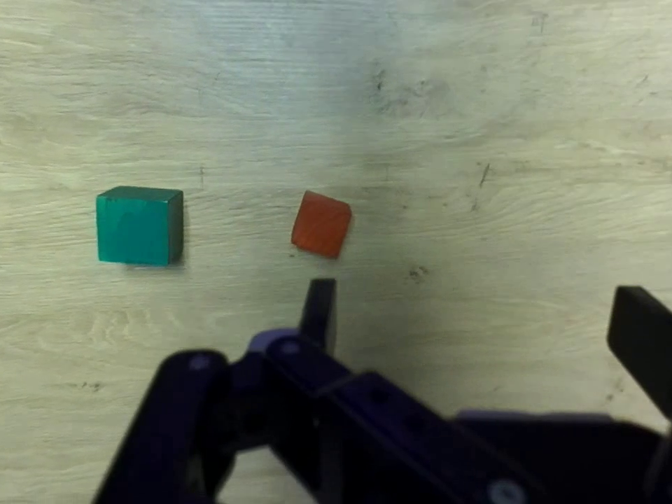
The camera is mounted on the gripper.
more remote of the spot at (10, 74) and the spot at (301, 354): The spot at (10, 74).
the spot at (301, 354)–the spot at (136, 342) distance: 38.2 cm.
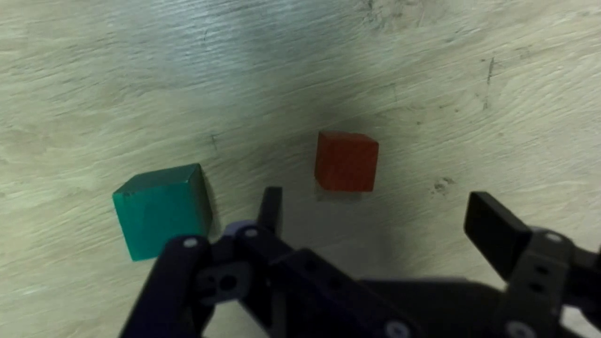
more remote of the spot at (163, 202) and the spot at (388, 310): The spot at (163, 202).
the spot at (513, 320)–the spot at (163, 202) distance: 20.5 cm.
